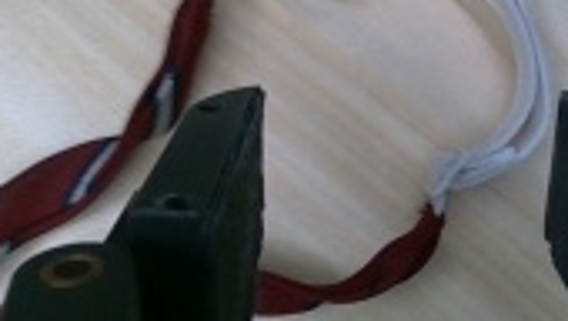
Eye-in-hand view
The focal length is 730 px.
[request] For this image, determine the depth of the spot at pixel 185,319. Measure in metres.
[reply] 0.075 m.
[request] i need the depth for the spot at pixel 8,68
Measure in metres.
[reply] 0.170 m.
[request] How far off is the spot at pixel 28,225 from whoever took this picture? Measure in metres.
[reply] 0.163 m.
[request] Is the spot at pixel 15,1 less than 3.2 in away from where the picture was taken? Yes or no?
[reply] No.
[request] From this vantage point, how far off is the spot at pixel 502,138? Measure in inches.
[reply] 6.0 in.
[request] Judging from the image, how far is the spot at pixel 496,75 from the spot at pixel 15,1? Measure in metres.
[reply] 0.111 m.
